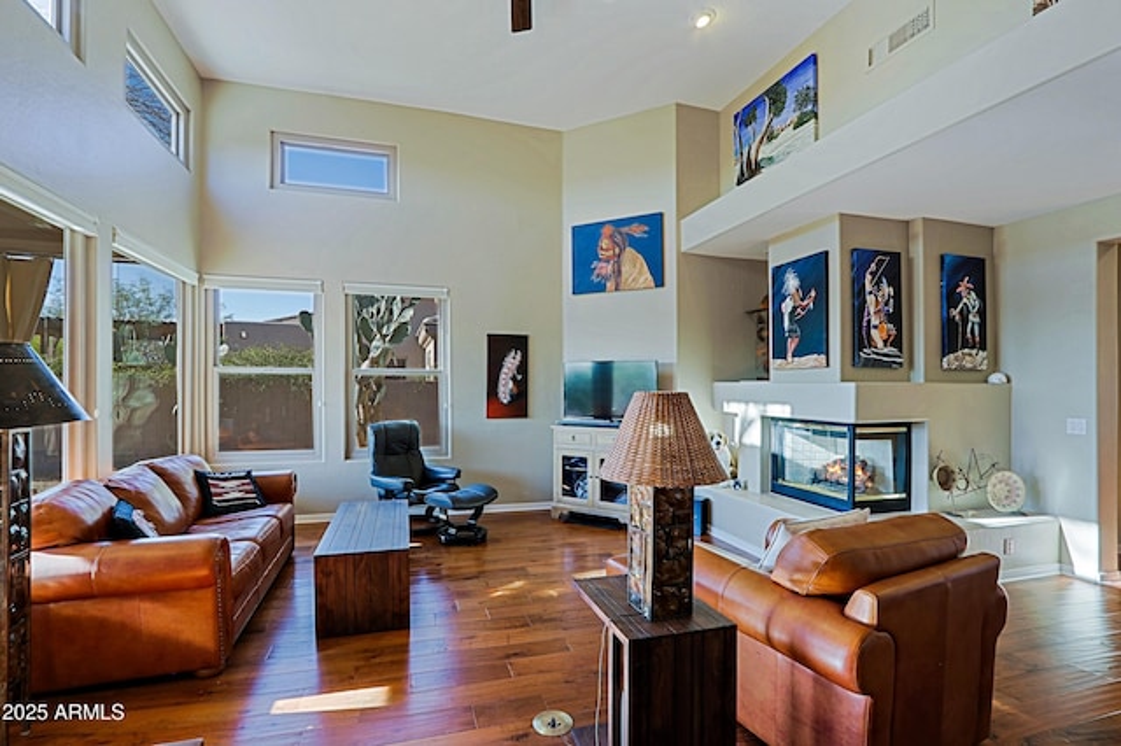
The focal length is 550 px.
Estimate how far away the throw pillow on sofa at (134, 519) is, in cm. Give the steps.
Endpoints: (110, 534), (159, 534)
Physical span ≈ 25.0 cm
Span in pixels = 159 - 110 = 49 px
Distance = focal length × physical span / span in pixels = 550 × 25.0 / 49 = 280.6 cm
